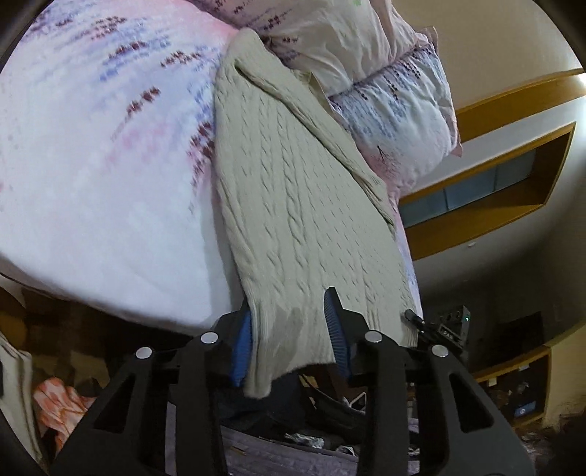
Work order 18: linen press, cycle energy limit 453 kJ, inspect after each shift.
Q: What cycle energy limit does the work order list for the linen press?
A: 453 kJ
Q: Give me the depth of pixel (188, 269). Report lengths in centimeters. Number only.
A: 10.1
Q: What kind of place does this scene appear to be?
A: It appears to be a bedroom.
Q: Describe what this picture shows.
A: A pale grey-green piece of fabric that looks like a long-sleeved garment is spread out on a bed with floral bedding, with black gripper parts in the foreground.
Q: What's the 3D distance pixel (182, 60) to the pillows near (396, 110) in centimeters? Number only.
A: 50.3
